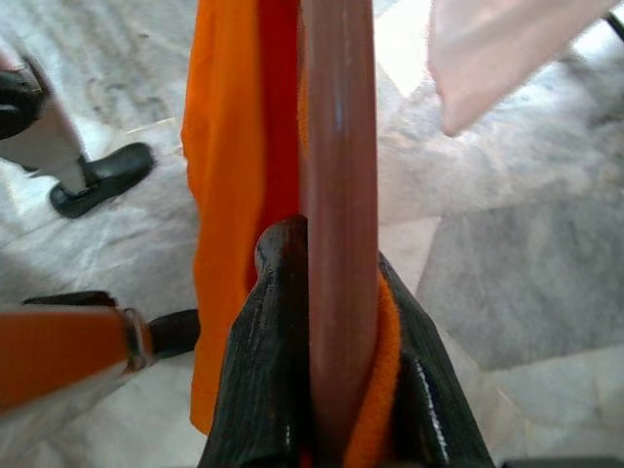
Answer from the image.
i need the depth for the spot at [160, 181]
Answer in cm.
The camera is 70.7 cm from the spot at [160, 181].
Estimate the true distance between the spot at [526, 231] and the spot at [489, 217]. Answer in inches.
They're about 3.2 in apart.
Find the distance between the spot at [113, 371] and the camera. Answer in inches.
About 12.9 in.
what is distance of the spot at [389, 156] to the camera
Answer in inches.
Approximately 30.7 in.
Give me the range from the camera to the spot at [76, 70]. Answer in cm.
Around 72.8 cm.
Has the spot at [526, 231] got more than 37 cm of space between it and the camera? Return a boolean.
true
